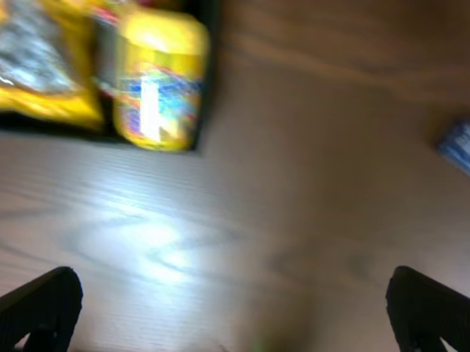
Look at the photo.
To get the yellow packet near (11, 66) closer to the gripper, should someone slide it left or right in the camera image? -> right
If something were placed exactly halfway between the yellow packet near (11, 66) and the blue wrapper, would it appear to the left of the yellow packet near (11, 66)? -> no
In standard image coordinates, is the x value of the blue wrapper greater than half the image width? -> yes
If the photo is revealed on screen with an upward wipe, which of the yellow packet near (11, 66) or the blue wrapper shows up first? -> the blue wrapper
